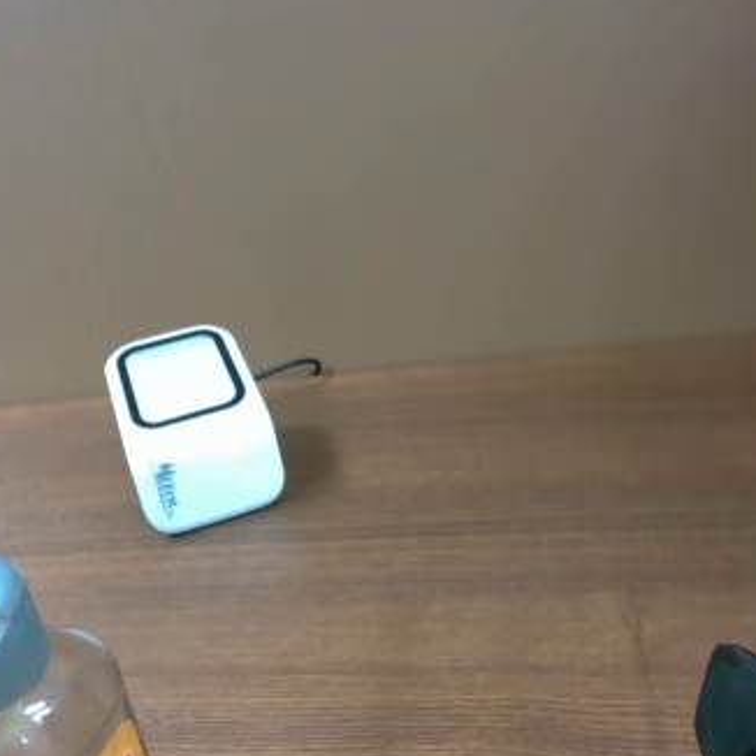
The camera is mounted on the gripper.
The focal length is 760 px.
Suppose the white scanner was the goal and the gripper had been traveling to the right as the camera sees it. Has it overshot or stopped short?
overshot
Turning the image 90 degrees counterclockwise, in which half would the white scanner land, top or bottom?
bottom
